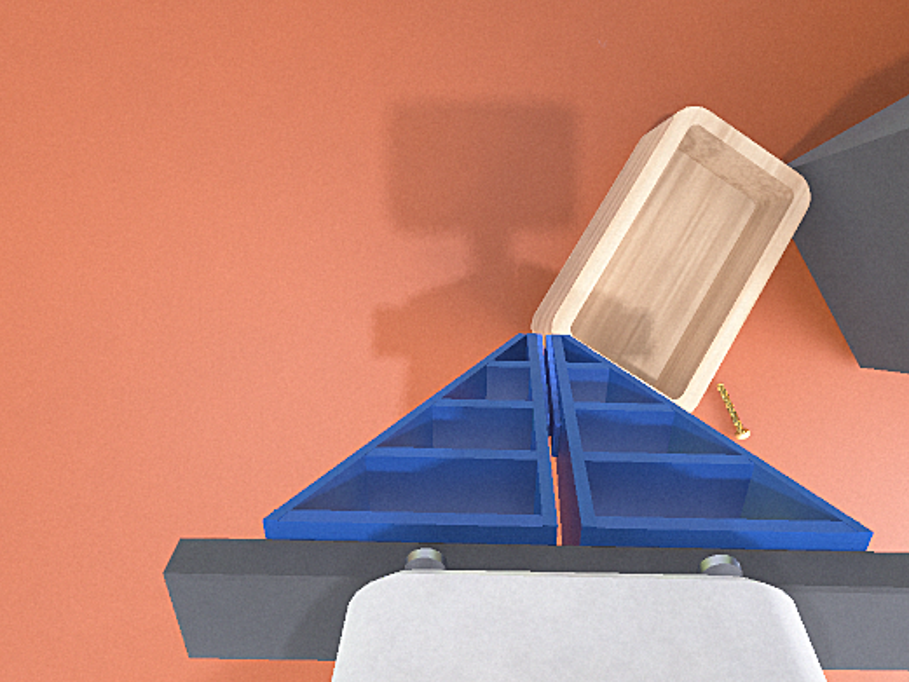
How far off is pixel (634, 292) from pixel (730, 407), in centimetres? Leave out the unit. 6
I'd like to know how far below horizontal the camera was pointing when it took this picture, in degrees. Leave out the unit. 84
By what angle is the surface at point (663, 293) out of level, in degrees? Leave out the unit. 0
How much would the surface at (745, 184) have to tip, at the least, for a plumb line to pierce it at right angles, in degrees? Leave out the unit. 89
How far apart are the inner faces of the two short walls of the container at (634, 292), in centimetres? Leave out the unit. 9
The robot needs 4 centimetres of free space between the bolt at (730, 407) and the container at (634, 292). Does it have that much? no
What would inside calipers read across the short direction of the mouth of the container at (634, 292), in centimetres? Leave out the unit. 5
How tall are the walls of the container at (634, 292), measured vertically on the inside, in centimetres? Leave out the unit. 3
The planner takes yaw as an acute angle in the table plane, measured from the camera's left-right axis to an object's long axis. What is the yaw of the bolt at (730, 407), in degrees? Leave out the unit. 65
